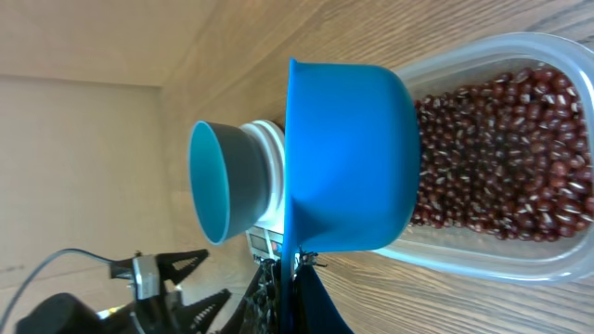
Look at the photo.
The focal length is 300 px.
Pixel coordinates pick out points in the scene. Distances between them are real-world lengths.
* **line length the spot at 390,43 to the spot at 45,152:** 1101 mm
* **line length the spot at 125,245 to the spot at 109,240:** 54 mm
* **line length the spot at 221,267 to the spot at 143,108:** 716 mm
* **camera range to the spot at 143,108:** 1106 mm
